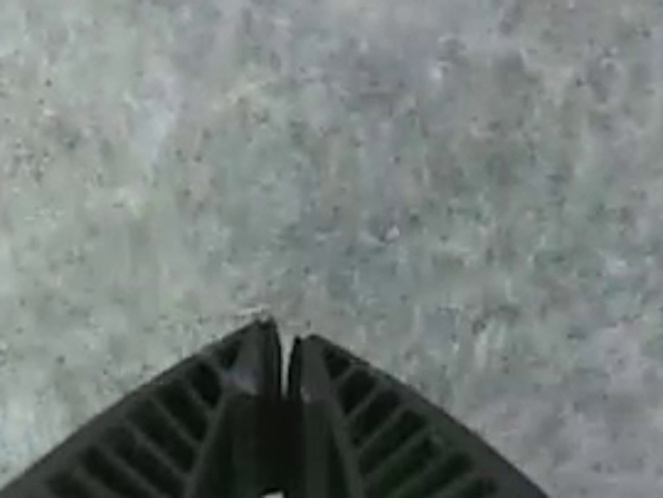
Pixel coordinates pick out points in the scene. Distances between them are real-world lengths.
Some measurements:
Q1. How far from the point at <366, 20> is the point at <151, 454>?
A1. Approximately 67 mm.

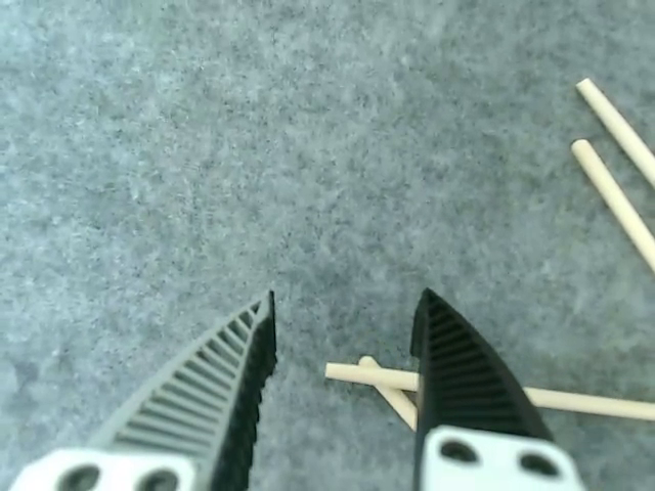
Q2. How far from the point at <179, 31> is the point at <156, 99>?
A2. Approximately 29 mm.

